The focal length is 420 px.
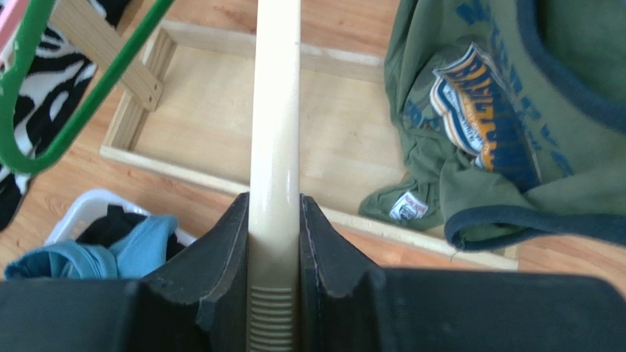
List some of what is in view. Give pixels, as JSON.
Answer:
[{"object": "bare cream hanger", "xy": [275, 98]}]

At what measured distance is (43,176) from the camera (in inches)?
25.08

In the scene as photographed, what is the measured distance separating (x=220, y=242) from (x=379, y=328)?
0.065 metres

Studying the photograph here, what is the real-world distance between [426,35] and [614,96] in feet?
0.732

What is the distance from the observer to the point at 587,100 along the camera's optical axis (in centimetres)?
23.3

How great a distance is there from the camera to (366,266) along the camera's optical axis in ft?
0.276

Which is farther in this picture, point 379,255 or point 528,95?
point 379,255

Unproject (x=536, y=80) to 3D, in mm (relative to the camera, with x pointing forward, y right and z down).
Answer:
(290, 149, -65)

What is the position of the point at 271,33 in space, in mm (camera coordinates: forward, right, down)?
(126, -13, -44)

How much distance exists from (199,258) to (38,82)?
2.209 feet

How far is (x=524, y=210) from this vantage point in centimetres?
31.6

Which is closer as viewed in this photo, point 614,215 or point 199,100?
point 614,215

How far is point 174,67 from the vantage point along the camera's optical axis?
658 mm

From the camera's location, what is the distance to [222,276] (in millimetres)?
77

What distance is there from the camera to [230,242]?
0.096m

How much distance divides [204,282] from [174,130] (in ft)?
1.965

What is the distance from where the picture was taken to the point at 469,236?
38.3 centimetres

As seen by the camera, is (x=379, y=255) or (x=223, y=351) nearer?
(x=223, y=351)
